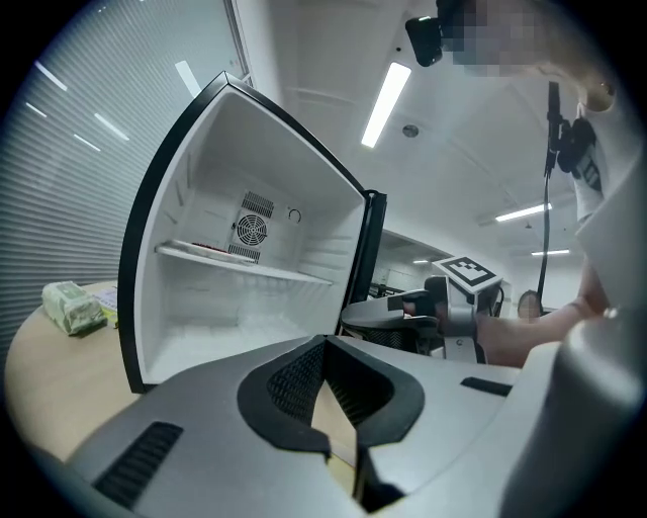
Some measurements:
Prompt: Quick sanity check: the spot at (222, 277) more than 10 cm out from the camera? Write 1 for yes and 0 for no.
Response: 1

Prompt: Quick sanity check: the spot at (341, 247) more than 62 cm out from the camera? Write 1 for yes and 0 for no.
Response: 0

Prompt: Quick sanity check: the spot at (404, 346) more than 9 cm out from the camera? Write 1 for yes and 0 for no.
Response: 1

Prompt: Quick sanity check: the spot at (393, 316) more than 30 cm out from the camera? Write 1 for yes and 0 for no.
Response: 0

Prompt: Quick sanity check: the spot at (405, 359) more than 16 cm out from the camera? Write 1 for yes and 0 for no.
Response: 0

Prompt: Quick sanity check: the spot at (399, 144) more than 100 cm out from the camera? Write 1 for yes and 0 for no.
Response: 1

